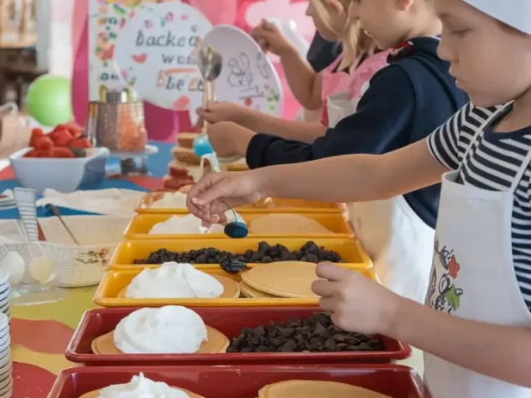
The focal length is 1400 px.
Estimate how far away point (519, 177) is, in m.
1.25
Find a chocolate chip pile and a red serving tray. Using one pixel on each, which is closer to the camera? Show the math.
Chocolate chip pile: at (244, 258), depth ≈ 166.1 cm
Red serving tray: at (232, 397), depth ≈ 127.9 cm
Comparison: 127.9 < 166.1
Closer to the camera: red serving tray
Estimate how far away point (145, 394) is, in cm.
121.4
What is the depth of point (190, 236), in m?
1.72
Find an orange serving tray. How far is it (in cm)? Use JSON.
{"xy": [128, 273], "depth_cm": 158.8}
